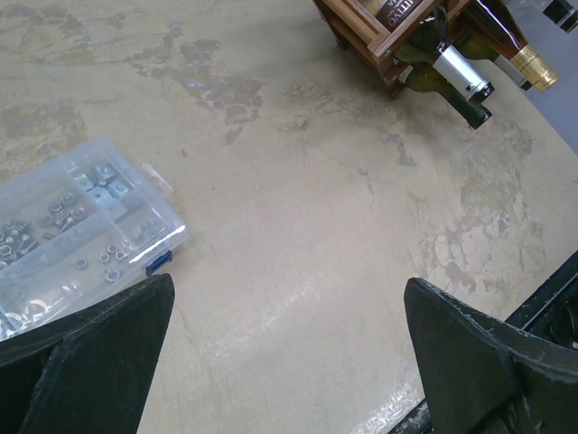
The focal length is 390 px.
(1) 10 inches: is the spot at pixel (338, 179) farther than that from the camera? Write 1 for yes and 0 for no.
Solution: 1
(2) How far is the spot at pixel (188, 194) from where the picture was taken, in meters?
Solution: 0.437 meters.
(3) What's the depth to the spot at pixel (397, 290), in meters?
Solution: Roughly 0.456 meters from the viewpoint.
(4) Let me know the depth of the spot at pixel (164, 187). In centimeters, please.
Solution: Roughly 42.5 centimeters from the viewpoint.
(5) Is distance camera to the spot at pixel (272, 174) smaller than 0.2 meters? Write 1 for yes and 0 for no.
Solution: 0
